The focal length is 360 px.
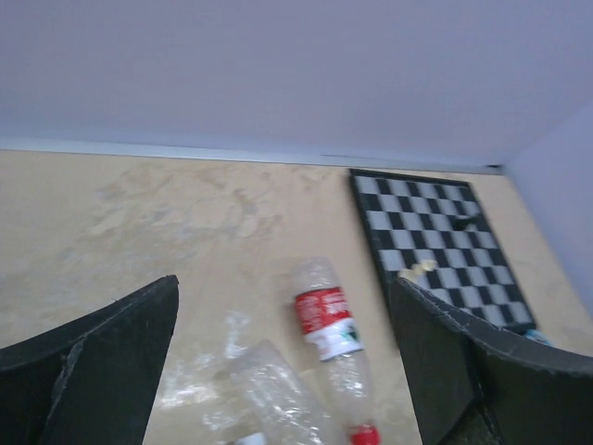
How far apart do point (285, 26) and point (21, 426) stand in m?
0.450

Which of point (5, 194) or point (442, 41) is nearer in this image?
point (5, 194)

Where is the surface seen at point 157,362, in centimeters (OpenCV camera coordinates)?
(-5.1, 4.8, 12.5)

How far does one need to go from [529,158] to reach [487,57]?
42.8 centimetres

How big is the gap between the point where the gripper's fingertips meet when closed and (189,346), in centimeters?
30.9

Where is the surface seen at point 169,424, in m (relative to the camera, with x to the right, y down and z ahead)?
(-0.136, 0.203, 0.365)

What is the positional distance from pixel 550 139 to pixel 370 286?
2.059 ft

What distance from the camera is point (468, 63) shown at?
0.560 meters

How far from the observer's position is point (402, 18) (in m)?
0.454

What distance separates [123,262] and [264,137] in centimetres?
29.1

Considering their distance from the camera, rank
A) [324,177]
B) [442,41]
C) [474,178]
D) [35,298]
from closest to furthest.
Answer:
1. [35,298]
2. [442,41]
3. [324,177]
4. [474,178]

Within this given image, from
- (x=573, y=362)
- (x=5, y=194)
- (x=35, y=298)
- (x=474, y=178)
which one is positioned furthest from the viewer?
(x=474, y=178)

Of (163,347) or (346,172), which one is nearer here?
(163,347)

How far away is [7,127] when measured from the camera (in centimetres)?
44.6

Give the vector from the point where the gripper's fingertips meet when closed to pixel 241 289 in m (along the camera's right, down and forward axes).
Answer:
(-0.071, 0.059, 0.320)

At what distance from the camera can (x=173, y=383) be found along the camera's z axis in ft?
1.262

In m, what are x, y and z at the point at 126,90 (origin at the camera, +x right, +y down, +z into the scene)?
(-0.219, -0.168, 0.445)

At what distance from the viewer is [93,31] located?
0.372m

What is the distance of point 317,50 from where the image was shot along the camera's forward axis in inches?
18.36

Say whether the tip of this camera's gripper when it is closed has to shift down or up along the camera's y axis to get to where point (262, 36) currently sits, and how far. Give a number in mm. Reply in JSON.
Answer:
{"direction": "up", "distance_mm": 250}

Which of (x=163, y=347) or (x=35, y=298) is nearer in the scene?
(x=163, y=347)

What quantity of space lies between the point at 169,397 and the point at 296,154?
0.417 m

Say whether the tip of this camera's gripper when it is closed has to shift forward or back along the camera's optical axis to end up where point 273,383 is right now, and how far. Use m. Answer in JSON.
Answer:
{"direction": "forward", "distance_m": 0.229}

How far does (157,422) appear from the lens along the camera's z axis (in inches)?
14.24

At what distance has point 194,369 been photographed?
399mm

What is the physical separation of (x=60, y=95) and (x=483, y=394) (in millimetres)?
518

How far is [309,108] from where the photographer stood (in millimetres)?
558
